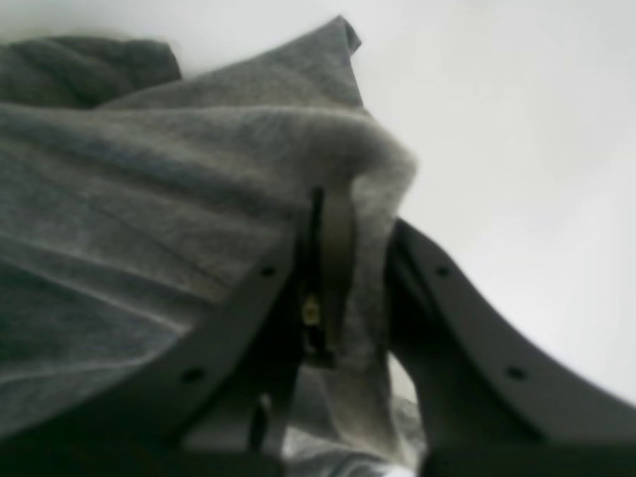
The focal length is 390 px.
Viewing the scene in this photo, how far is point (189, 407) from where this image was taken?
0.177ft

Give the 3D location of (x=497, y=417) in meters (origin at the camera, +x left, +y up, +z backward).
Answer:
(-0.026, -0.026, -0.053)

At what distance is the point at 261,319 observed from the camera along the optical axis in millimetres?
73

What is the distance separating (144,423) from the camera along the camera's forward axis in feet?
0.169

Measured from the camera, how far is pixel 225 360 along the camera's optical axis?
6.3 centimetres

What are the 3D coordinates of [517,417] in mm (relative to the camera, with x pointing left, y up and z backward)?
(-26, -24, -49)

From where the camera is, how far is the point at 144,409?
54mm

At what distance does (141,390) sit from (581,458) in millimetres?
56

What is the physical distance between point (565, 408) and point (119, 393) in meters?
0.061

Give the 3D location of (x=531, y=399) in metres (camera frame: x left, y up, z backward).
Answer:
(-0.029, -0.022, -0.050)

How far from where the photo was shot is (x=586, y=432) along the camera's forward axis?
0.146 feet

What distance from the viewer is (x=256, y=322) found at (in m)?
0.072

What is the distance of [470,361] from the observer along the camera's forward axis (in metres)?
0.059

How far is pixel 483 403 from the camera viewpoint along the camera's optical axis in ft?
0.187
